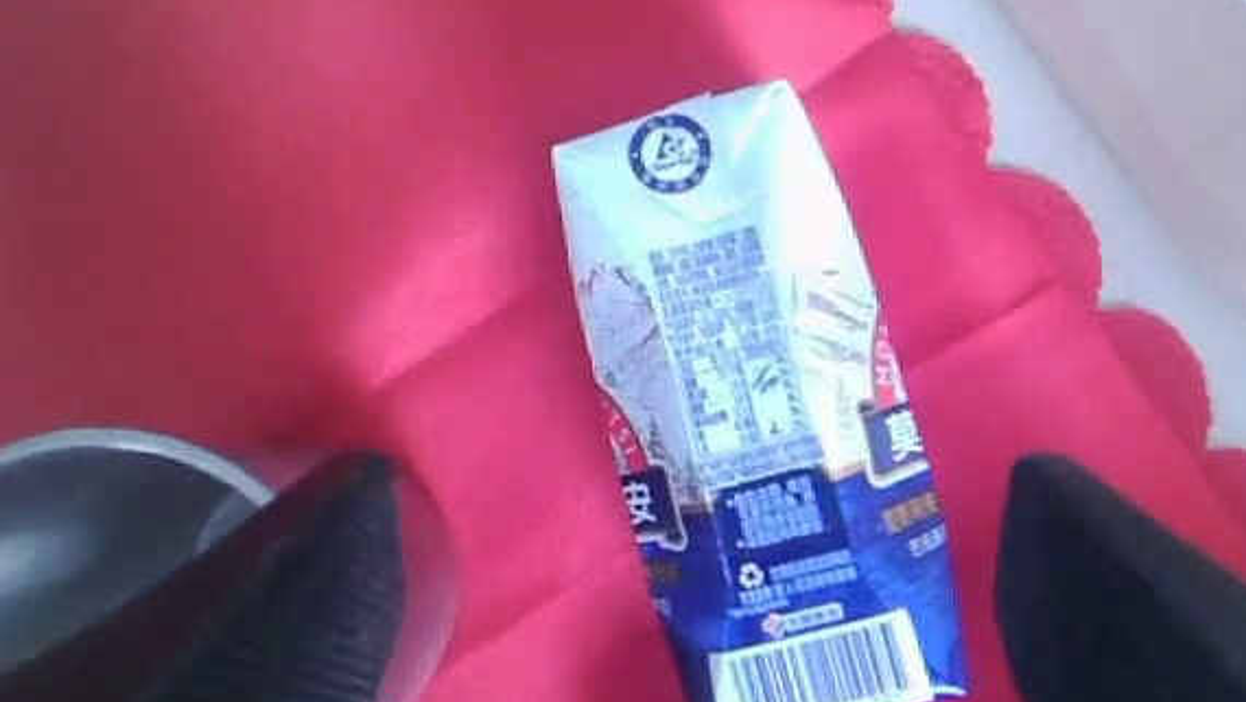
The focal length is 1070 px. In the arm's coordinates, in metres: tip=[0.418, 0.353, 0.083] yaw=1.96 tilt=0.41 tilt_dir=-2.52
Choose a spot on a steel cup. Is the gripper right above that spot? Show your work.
Steel cup: pixel (99, 504)
Spot straight below the gripper: (730, 460)
Gap right in the picture: about -0.115 m
Gap up in the picture: about -0.014 m
Picture right, in the arm's axes = (cos(yaw), sin(yaw)) = (cos(1.96), sin(1.96)) = (-0.379, 0.925)
Picture up, in the arm's axes = (-sin(yaw), cos(yaw)) = (-0.925, -0.379)
Move = gap right * picture right + gap up * picture up = -0.115 * (-0.379, 0.925) + (-0.014) * (-0.925, -0.379) = (0.057, -0.101) m
Goal = tip + move = (0.418, 0.353) + (0.057, -0.101) = (0.475, 0.252) m
Length of the move = sqrt(0.057^2 + (-0.101)^2) = 0.116 m
Lined up (within 0.02 m)? 0.116 >= 0.02, so no
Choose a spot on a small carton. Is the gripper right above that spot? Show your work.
Small carton: pixel (753, 528)
Spot straight below the gripper: (730, 460)
Gap right in the picture: about 0.003 m
Gap up in the picture: about -0.010 m
Picture right, in the arm's axes = (cos(yaw), sin(yaw)) = (cos(1.96), sin(1.96)) = (-0.379, 0.925)
Picture up, in the arm's axes = (-sin(yaw), cos(yaw)) = (-0.925, -0.379)
Move = gap right * picture right + gap up * picture up = 0.003 * (-0.379, 0.925) + (-0.010) * (-0.925, -0.379) = (0.008, 0.007) m
Goal = tip + move = (0.418, 0.353) + (0.008, 0.007) = (0.426, 0.360) m
Length of the move = sqrt(0.008^2 + 0.007^2) = 0.011 m
Lined up (within 0.02 m)? 0.011 < 0.02, so yes
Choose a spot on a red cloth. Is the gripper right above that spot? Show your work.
Red cloth: pixel (263, 101)
Spot straight below the gripper: (730, 460)
Gap right in the picture: about -0.100 m
Gap up in the picture: about 0.064 m
Picture right, in the arm's axes = (cos(yaw), sin(yaw)) = (cos(1.96), sin(1.96)) = (-0.379, 0.925)
Picture up, in the arm's axes = (-sin(yaw), cos(yaw)) = (-0.925, -0.379)
Move = gap right * picture right + gap up * picture up = -0.100 * (-0.379, 0.925) + 0.064 * (-0.925, -0.379) = (-0.021, -0.117) m
Goal = tip + move = (0.418, 0.353) + (-0.021, -0.117) = (0.397, 0.236) m
Length of the move = sqrt((-0.021)^2 + (-0.117)^2) = 0.119 m
Lined up (within 0.02 m)? 0.119 >= 0.02, so no
